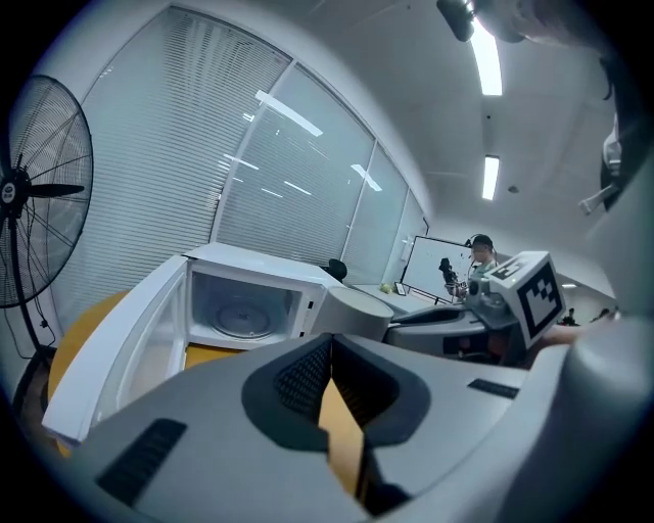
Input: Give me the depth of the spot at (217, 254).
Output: Looks like 14.2 inches.
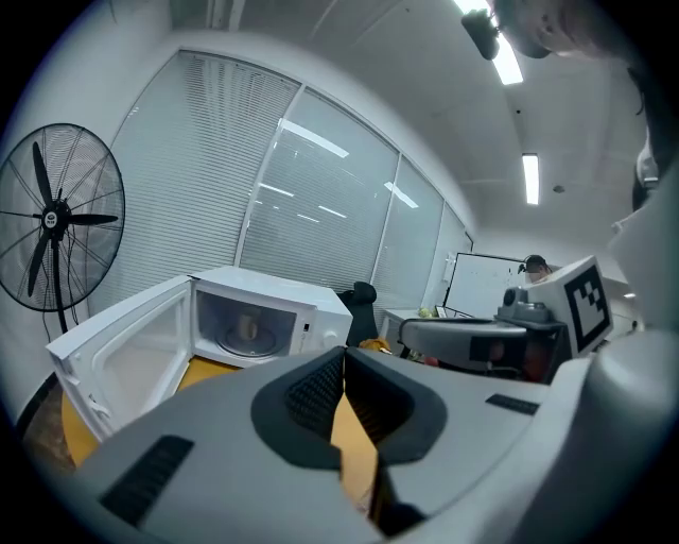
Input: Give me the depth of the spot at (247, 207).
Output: Looks like 32.8 inches.
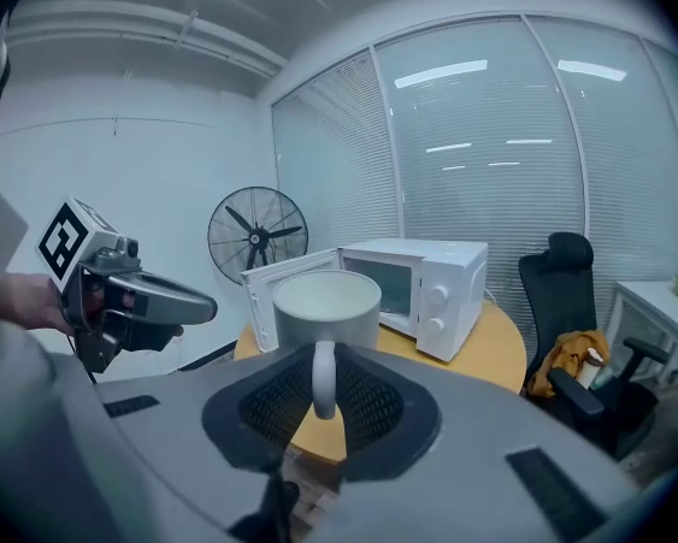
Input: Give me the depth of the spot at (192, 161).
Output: Looks like 41.9 inches.
